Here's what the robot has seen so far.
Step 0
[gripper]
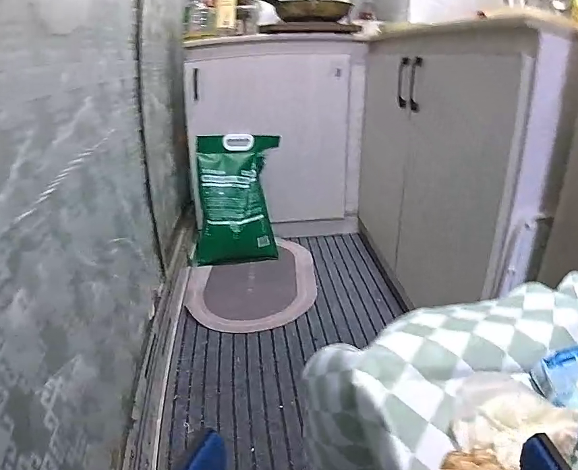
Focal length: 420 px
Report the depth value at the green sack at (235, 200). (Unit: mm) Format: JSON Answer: {"result_mm": 1319}
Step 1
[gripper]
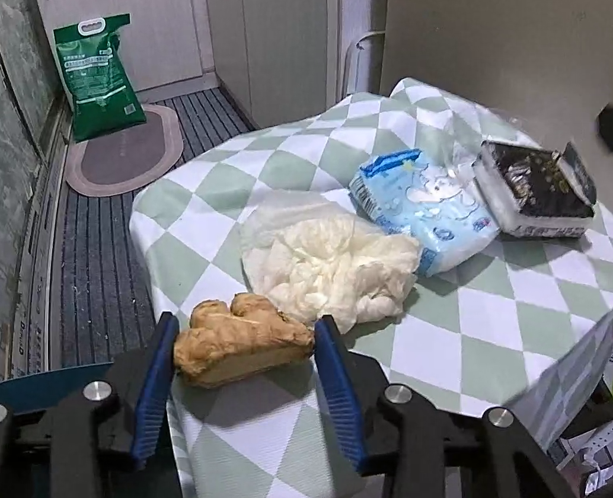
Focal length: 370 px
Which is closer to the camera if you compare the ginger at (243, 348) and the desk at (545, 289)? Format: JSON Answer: {"result": "ginger"}
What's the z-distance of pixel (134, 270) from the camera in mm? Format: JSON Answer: {"result_mm": 705}
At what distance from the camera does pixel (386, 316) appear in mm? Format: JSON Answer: {"result_mm": 152}
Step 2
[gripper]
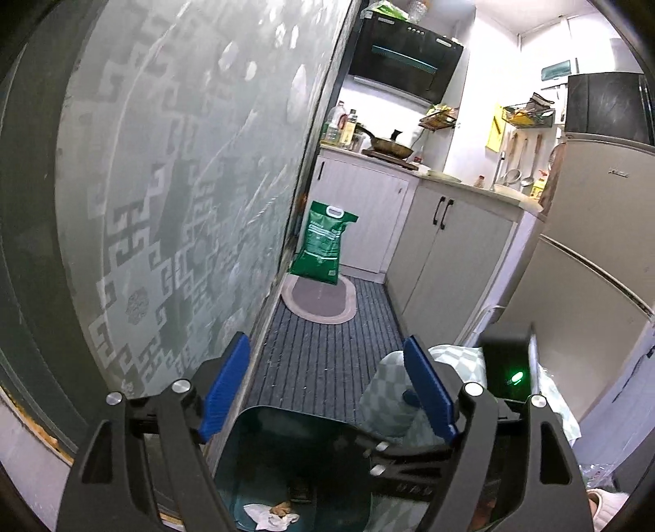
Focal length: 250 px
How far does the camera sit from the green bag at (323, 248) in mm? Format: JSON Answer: {"result_mm": 1367}
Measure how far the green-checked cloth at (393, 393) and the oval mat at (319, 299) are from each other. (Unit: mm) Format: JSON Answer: {"result_mm": 884}
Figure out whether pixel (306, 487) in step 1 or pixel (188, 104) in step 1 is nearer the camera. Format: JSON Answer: {"result": "pixel (306, 487) in step 1"}
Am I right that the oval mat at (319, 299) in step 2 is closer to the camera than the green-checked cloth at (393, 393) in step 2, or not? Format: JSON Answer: {"result": false}
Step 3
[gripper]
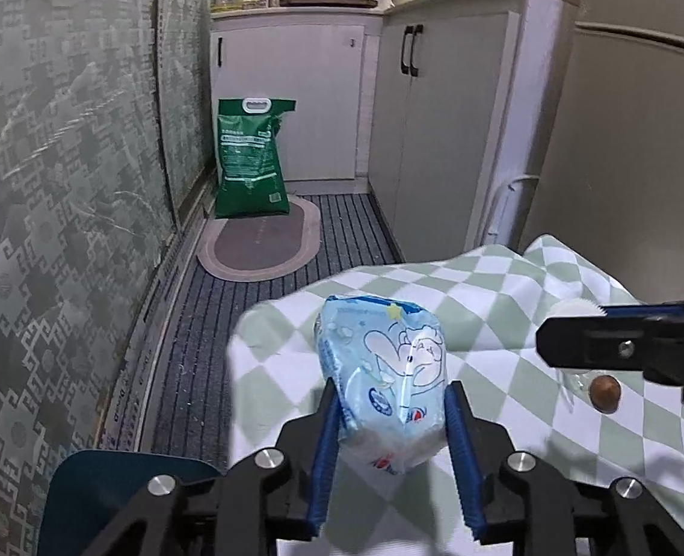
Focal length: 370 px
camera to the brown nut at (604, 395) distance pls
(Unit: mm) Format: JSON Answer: {"result_mm": 158}
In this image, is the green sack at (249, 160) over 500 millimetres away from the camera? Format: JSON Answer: {"result": true}
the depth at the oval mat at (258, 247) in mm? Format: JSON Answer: {"result_mm": 1104}
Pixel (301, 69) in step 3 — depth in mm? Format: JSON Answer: {"result_mm": 1127}
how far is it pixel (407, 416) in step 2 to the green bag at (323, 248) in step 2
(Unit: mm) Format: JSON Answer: {"result_mm": 1097}
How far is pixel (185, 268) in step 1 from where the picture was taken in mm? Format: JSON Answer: {"result_mm": 156}
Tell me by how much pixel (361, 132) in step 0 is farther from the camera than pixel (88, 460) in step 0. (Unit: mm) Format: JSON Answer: {"result_mm": 954}
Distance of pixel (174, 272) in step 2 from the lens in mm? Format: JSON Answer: {"result_mm": 199}
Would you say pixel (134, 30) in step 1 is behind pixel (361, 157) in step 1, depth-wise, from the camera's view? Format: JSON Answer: {"result": true}
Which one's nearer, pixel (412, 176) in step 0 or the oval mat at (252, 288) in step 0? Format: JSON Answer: {"result": "pixel (412, 176) in step 0"}
